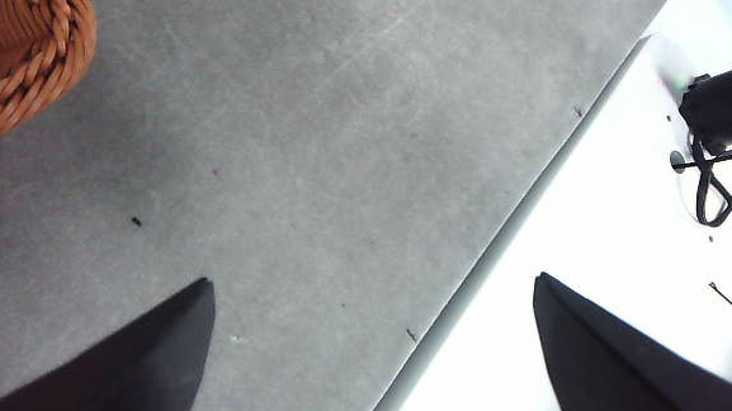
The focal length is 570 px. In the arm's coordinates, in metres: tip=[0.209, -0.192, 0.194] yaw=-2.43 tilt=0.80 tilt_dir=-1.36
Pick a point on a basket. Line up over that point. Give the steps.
Basket: pixel (27, 12)
Spot straight below the gripper: (211, 323)
Offset right in the image ≈ -0.089 m
Offset up in the image ≈ 0.108 m
Image right, in the arm's axes = (cos(yaw), sin(yaw)) = (cos(-2.43), sin(-2.43)) = (-0.757, -0.653)
Image up, in the arm's axes = (-sin(yaw), cos(yaw)) = (0.653, -0.757)
Move = offset right · image right + offset up · image up = -0.089 · (-0.757, -0.653) + 0.108 · (0.653, -0.757) = (0.138, -0.024) m
Goal = tip + move = (0.209, -0.192) + (0.138, -0.024) = (0.347, -0.216) m
Distance to move = √(0.138² + (-0.024)²) = 0.140 m
Lined up before the move (within 0.02 m)? 0.140 ≥ 0.02, so no
